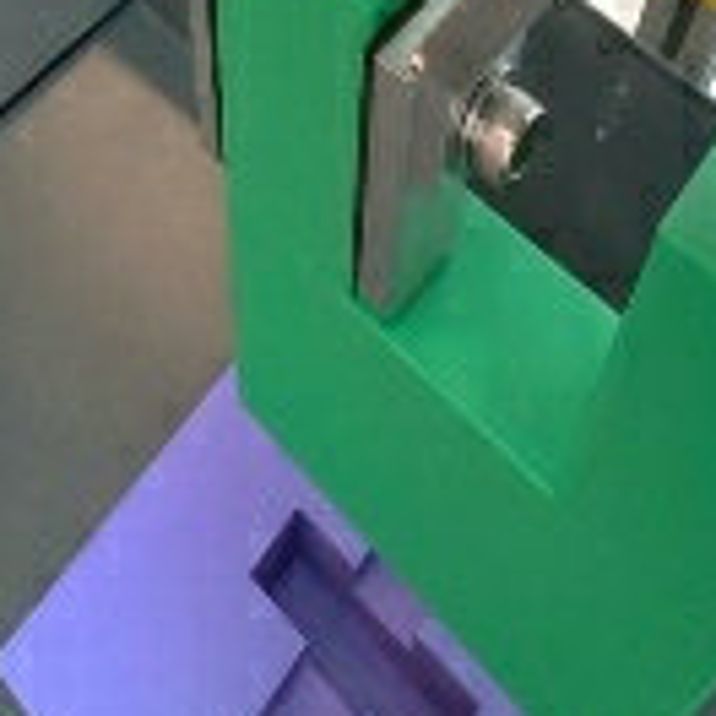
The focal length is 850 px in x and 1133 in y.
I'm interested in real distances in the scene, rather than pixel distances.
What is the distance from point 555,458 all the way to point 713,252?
4.7cm

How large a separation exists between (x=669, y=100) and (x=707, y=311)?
1.090ft

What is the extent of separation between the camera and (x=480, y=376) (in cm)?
14.4

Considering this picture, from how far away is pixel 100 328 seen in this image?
1.588 ft

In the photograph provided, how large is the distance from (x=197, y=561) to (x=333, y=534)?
0.206 ft

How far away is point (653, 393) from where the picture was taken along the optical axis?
0.11 m

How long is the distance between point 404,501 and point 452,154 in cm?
6.5

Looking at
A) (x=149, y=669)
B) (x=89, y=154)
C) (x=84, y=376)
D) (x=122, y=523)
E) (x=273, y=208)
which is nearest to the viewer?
(x=273, y=208)

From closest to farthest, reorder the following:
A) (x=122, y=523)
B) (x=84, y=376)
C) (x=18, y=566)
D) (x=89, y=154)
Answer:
(x=122, y=523) → (x=18, y=566) → (x=84, y=376) → (x=89, y=154)

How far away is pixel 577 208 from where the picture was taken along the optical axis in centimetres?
45.9

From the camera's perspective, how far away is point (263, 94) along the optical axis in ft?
0.44

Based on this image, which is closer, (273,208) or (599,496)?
(599,496)

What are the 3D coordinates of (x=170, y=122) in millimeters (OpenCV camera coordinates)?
(-124, -117, 549)

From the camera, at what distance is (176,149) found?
54.1 cm

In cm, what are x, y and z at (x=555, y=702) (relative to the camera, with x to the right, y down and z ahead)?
(3.8, 5.0, 16.7)

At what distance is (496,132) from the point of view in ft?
0.37

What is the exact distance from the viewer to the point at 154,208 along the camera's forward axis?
1.708ft

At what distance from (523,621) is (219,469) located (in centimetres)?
25.9

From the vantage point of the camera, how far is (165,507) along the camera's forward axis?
15.30 inches

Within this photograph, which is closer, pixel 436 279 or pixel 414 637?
pixel 436 279

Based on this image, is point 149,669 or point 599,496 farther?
point 149,669

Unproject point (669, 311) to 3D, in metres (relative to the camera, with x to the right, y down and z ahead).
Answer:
(0.036, -0.004, 0.103)
